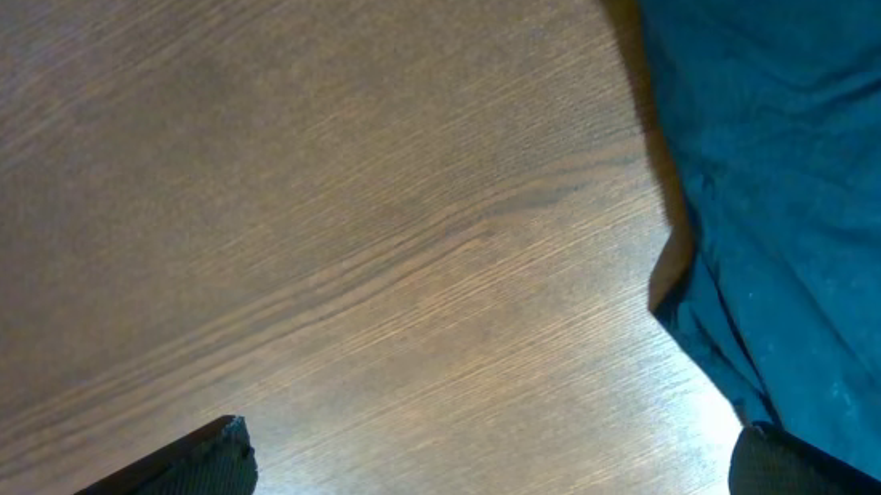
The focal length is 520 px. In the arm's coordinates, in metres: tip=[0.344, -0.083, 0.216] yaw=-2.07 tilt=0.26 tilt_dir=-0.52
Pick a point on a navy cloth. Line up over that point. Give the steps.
Navy cloth: pixel (828, 71)
Where the gripper would land: (492, 250)
Error right in the picture: about 0.172 m
Error up in the picture: about 0.100 m
Picture right, in the arm's axes = (cos(yaw), sin(yaw)) = (cos(-2.07), sin(-2.07)) = (-0.479, -0.878)
Picture up, in the arm's axes = (-sin(yaw), cos(yaw)) = (0.878, -0.479)
Move = error right * picture right + error up * picture up = 0.172 * (-0.479, -0.878) + 0.100 * (0.878, -0.479) = (0.005, -0.199) m
Goal = tip + move = (0.344, -0.083) + (0.005, -0.199) = (0.349, -0.282) m
Distance to move = sqrt(0.005^2 + (-0.199)^2) = 0.199 m
Lined up before the move (within 0.02 m)? 0.199 >= 0.02, so no
